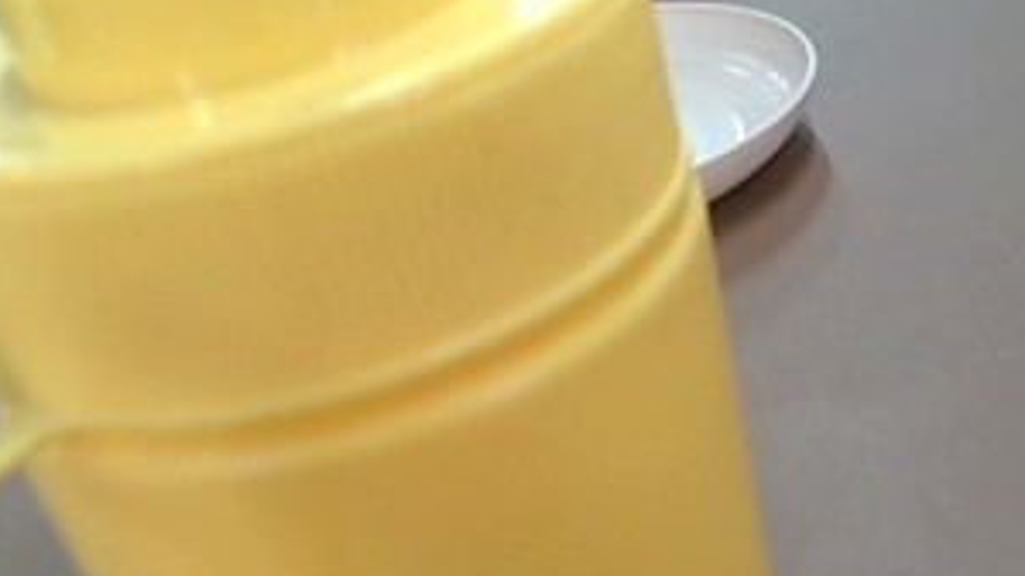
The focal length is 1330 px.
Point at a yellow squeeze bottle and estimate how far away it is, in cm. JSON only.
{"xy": [296, 197], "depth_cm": 8.3}
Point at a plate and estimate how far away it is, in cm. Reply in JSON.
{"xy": [738, 60], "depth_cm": 51.5}
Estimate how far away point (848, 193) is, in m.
0.430
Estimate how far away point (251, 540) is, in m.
0.095
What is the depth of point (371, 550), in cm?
9.7
